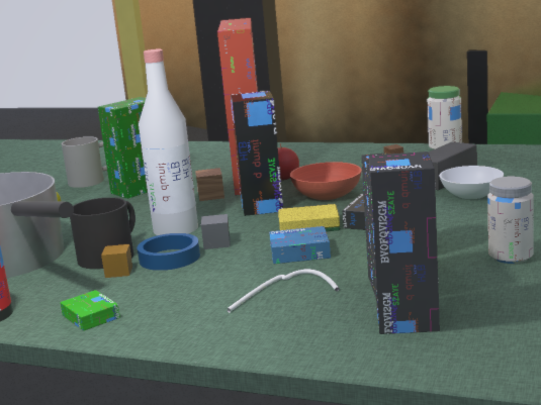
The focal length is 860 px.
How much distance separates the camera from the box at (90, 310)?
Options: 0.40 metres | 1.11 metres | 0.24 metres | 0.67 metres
1.11 metres
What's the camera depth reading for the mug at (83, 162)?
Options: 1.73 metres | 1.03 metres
1.73 metres
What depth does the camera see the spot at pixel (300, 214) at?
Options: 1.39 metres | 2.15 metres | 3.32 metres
1.39 metres
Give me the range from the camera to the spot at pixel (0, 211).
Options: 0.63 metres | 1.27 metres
1.27 metres
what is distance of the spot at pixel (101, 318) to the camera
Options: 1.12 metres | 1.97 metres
1.12 metres
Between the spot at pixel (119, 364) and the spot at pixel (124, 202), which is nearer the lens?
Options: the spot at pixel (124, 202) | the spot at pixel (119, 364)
the spot at pixel (119, 364)
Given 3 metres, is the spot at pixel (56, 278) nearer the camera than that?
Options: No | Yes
Yes
